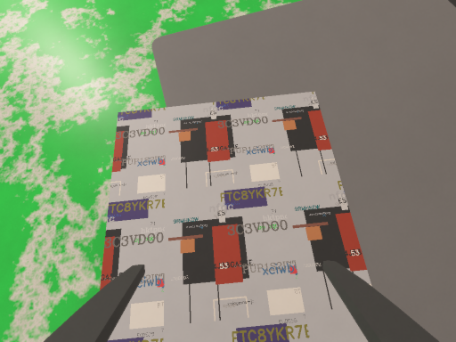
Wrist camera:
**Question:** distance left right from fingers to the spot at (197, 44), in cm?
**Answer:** 4.1 cm to the left

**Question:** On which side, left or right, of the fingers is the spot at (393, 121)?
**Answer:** right

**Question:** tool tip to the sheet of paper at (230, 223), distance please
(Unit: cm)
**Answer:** about 7.0 cm

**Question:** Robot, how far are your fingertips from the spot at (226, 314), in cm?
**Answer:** about 7.1 cm

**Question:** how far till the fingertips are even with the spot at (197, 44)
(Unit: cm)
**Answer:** about 18.8 cm

